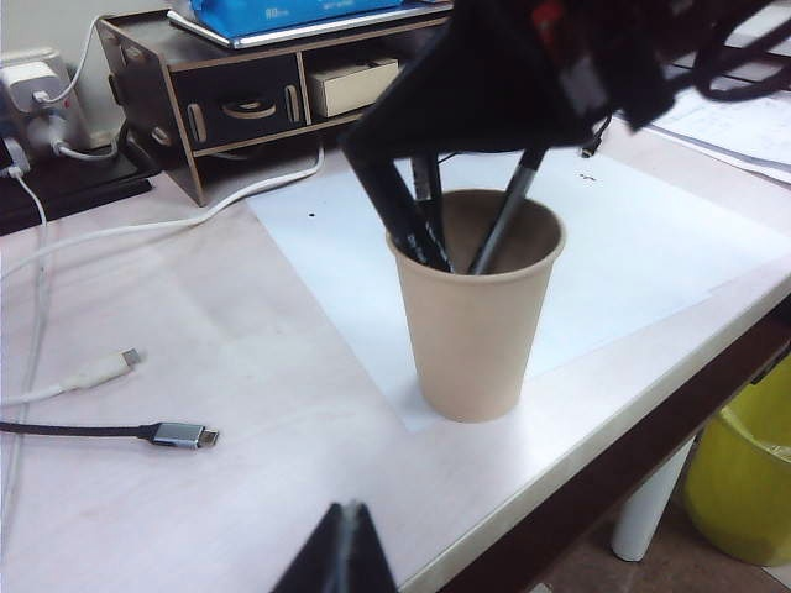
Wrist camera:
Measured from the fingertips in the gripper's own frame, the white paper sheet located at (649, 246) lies 17.5 cm right, 7.8 cm down and 29.6 cm forward.
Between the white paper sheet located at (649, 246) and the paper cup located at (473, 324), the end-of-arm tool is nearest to the paper cup.
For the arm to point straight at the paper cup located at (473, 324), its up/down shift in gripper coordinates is 4.0 cm down.
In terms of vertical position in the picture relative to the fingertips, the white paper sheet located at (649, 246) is further up.
